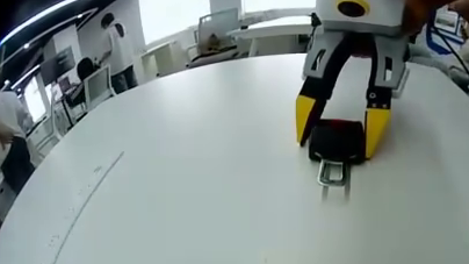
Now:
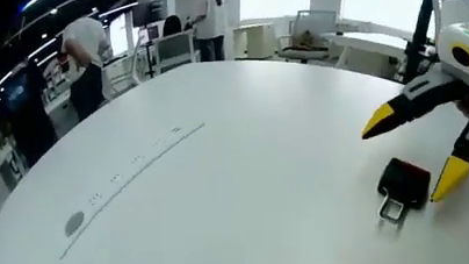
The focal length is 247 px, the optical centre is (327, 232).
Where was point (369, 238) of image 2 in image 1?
[317, 209]
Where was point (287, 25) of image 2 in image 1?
[192, 35]
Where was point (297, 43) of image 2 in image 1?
[205, 49]
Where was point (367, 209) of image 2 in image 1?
[305, 181]
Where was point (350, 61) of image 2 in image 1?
[260, 51]
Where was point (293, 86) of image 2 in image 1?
[207, 88]
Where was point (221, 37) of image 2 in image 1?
[130, 68]
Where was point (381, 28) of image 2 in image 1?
[285, 11]
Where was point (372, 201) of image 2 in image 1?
[308, 170]
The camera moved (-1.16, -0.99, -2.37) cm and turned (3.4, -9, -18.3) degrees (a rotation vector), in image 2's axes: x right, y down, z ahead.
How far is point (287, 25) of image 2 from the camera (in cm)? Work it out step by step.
In image 1: (192, 35)
Lens distortion: too large to triangulate
Depth by eye: about 345.4 cm
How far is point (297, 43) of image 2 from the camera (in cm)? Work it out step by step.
In image 1: (205, 49)
Lens distortion: too large to triangulate
Depth by eye: about 219.3 cm
